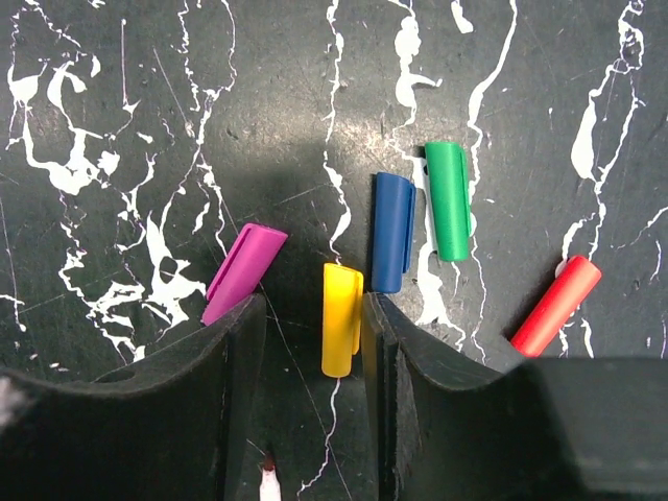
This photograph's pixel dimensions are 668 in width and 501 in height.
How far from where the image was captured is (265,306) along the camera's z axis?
0.149 meters

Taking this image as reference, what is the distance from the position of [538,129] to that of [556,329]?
7.4 cm

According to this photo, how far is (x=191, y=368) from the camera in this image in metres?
0.077

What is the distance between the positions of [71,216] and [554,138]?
0.174m

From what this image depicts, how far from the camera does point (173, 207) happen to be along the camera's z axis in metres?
0.143

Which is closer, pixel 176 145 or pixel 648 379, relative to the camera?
pixel 648 379

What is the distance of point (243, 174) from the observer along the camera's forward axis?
14.3 cm

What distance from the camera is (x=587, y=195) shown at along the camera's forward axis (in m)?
0.152

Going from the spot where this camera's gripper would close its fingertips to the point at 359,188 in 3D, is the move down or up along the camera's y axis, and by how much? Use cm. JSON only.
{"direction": "up", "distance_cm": 4.0}

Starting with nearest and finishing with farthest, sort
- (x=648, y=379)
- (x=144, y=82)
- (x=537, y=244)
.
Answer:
(x=648, y=379)
(x=144, y=82)
(x=537, y=244)

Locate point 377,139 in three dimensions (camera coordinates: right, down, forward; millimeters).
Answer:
(15, -40, 143)

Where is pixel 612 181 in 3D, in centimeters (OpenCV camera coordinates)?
(10.4, -2.7, 15.2)

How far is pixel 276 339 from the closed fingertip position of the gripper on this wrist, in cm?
2.2

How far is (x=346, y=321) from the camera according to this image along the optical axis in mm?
150

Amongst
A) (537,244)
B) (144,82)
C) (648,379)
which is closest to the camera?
(648,379)

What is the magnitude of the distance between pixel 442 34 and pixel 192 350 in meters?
0.126

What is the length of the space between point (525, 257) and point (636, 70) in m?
0.076

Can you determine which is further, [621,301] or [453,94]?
[621,301]

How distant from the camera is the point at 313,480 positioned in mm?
169

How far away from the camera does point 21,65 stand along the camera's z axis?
0.131 meters

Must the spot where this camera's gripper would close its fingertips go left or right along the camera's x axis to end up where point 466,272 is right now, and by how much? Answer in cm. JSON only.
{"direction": "right", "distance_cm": 5.8}

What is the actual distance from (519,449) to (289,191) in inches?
4.65

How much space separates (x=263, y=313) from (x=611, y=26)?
15.7 centimetres

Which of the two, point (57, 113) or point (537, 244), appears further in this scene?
point (537, 244)

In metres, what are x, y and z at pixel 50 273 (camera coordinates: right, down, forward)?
(-0.102, 0.007, 0.145)

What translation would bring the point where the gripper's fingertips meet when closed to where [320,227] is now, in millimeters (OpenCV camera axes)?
(3, -27, -1)

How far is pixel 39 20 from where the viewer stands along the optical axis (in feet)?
0.424
